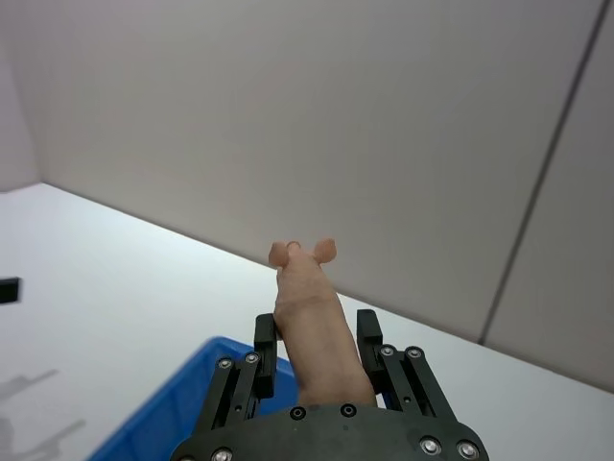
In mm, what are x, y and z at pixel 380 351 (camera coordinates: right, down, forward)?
(28, 45, 142)

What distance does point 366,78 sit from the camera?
0.430m

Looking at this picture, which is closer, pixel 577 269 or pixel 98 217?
pixel 577 269

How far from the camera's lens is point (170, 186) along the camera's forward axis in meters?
0.654

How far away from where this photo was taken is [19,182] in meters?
0.811

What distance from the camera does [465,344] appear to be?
19.17 inches

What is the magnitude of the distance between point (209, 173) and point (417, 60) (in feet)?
1.146

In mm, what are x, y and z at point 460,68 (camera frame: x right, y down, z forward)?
(158, -166, 384)

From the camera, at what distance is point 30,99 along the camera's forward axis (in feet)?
2.448

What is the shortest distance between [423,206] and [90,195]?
67.0 centimetres

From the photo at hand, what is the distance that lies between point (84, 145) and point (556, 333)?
0.825 metres

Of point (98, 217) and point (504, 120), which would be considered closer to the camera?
point (504, 120)

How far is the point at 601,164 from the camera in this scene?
1.181ft

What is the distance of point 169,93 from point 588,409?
677 millimetres

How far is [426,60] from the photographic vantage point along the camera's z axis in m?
0.395

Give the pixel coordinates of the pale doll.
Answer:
(313, 318)

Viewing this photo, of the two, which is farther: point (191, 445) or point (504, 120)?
point (504, 120)

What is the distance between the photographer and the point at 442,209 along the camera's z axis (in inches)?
17.67
